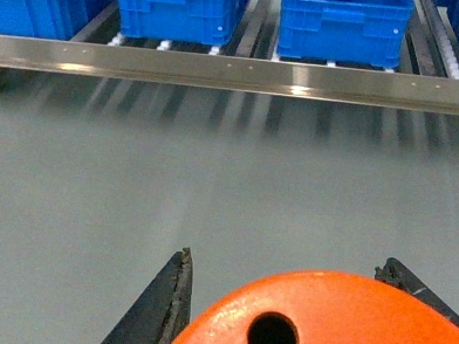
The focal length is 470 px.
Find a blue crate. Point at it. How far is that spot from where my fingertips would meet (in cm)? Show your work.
Where the fingertips would meet: at (268, 259), depth ~ 10.1 cm
Blue crate: at (343, 26), depth ~ 117.5 cm
Ahead = object depth - fingertip depth = 117.5 - 10.1 = 107.4 cm
Right of the fingertips ~ 28.5 cm
Down from the fingertips ~ -34.3 cm
Total distance = sqrt(ahead**2 + right**2 + down**2) = sqrt(107.4**2 + 28.5**2 + (-34.3)**2) = 116.3 cm
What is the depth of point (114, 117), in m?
1.627
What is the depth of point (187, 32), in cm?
131.7
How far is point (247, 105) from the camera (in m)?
1.645
